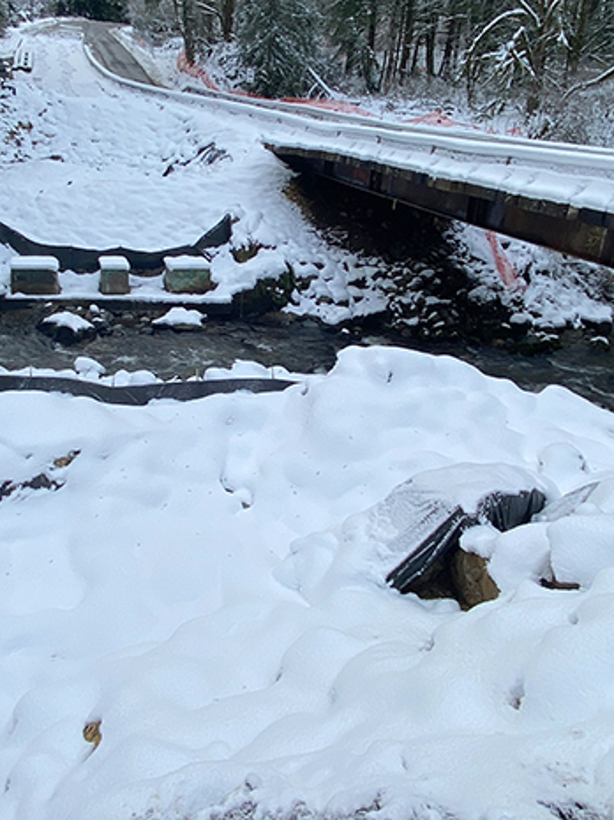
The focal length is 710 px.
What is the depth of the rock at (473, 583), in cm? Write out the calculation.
Edge pixels: (460, 549), (481, 604)
Actual size ~ 30.4 cm
Apparent size = sqrt((481 - 460)**2 + (604 - 549)**2) = 59 px
Depth = focal length * actual size / apparent size = 710 * 30.4 / 59 = 365.8 cm
